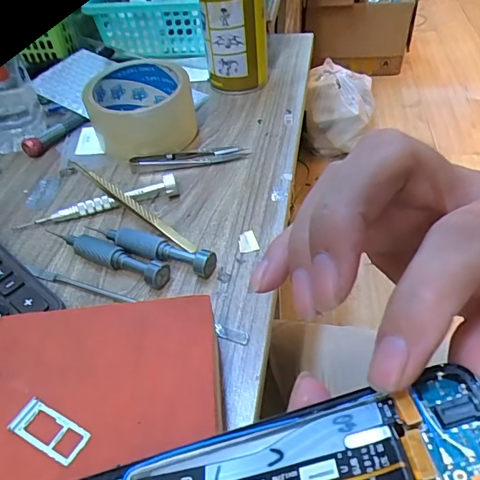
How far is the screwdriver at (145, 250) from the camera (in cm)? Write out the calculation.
Edge pixels: (89, 227), (214, 270)
Actual size across the view ≈ 9.3 cm
Apparent size = sqrt((214 - 89)^2 + (270 - 227)^2) = 132 px
Focal length ≈ 450 px
Distance from the camera = focal length * actual size / apparent size = 450 * 9.3 / 132 = 31.7 cm
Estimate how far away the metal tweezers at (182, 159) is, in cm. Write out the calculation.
Edge pixels: (129, 166), (251, 153)
Actual size across the view ≈ 10.9 cm
Apparent size = sqrt((251 - 129)^2 + (166 - 153)^2) = 123 px
Distance from the camera = focal length * actual size / apparent size = 450 * 10.9 / 123 = 39.9 cm
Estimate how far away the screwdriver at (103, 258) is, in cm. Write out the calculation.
Edge pixels: (47, 230), (170, 278)
Actual size across the view ≈ 9.2 cm
Apparent size = sqrt((170 - 47)^2 + (278 - 230)^2) = 132 px
Distance from the camera = focal length * actual size / apparent size = 450 * 9.2 / 132 = 31.4 cm
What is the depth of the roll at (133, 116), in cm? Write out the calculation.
Edge pixels: (85, 108), (195, 109)
Actual size across the view ≈ 10.5 cm
Apparent size = sqrt((195 - 85)^2 + (109 - 108)^2) = 110 px
Distance from the camera = focal length * actual size / apparent size = 450 * 10.5 / 110 = 43.0 cm
